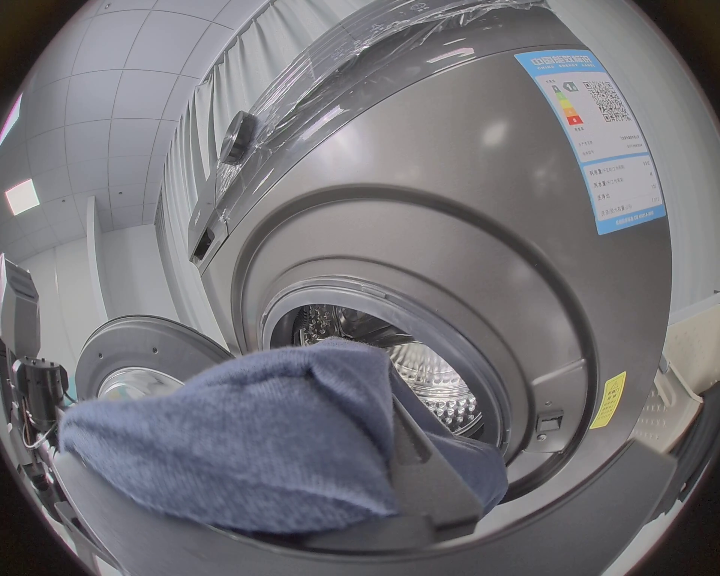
Looking through the camera, the point at (275,237) is about 7.2 inches away.
Of the two, the point at (306,149) and the point at (420,185), the one nearest the camera is the point at (420,185).
The range from the camera to the point at (401,293) is 5.3 inches.
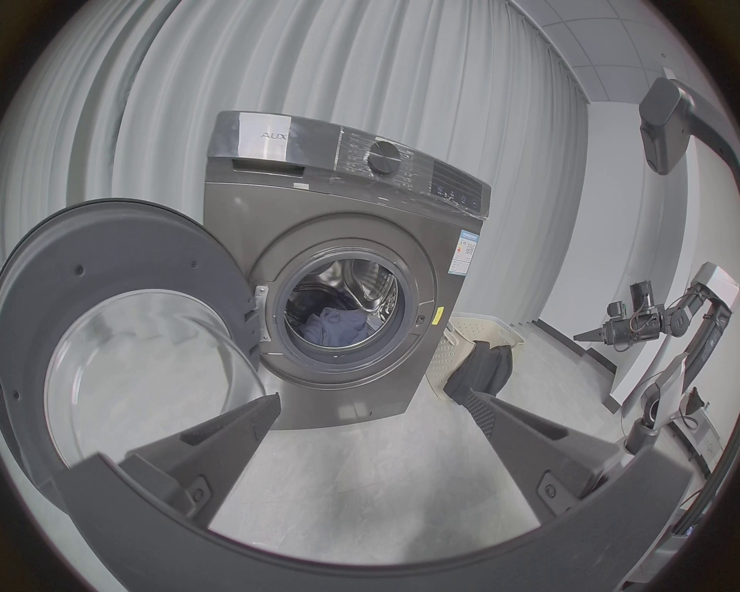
Looking through the camera, the point at (384,132) is about 29.5 inches away.
Of the two, the point at (335,143) and the point at (492,214), the one nearest the camera is the point at (335,143).
The range from the camera to the point at (354,142) is 11.5 inches.
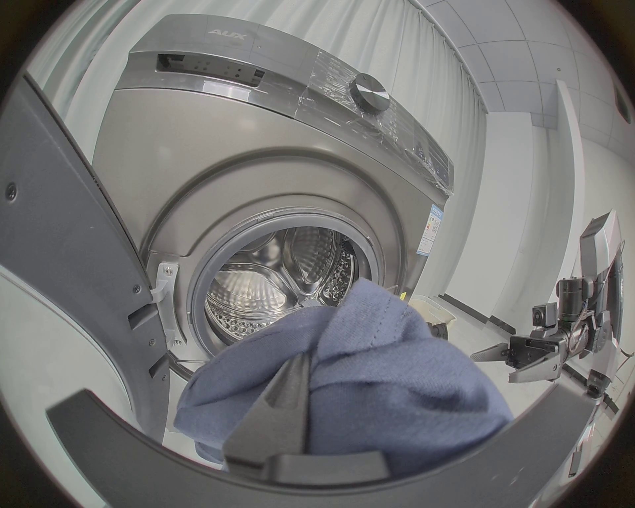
Looking through the camera, the point at (224,178) is about 6.2 inches away.
Of the two, the point at (450,150) and the point at (377,209), the one nearest the camera is the point at (377,209).
The range from the camera to the point at (423,230) is 12.6 inches.
